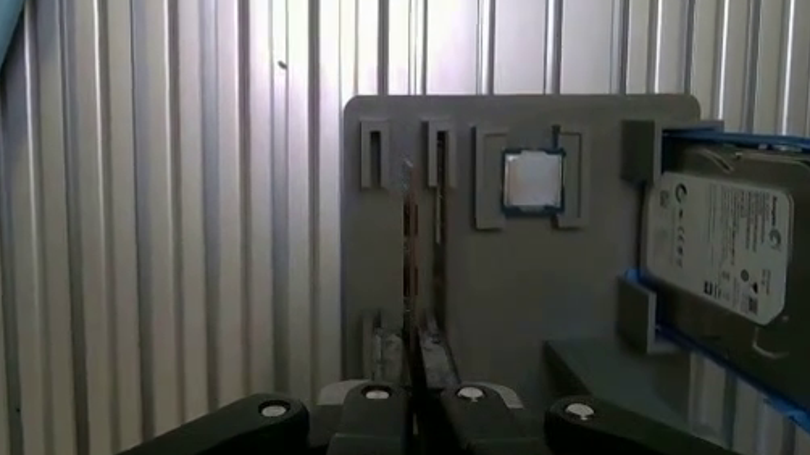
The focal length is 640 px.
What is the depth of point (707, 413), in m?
0.39
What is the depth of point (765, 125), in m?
0.37
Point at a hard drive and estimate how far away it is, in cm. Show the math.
Position in the image: (757, 263)
Endpoints: (759, 137), (759, 386)
Apparent size = 386 - 137 = 249 px
True size ≈ 10.5 cm
Depth = focal length × true size / apparent size = 640 × 10.5 / 249 = 27.0 cm
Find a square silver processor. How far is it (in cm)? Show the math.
Position in the image: (531, 181)
Endpoints: (534, 150), (534, 210)
Apparent size = 210 - 150 = 60 px
True size ≈ 3.3 cm
Depth = focal length × true size / apparent size = 640 × 3.3 / 60 = 35.2 cm
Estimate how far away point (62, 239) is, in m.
0.37
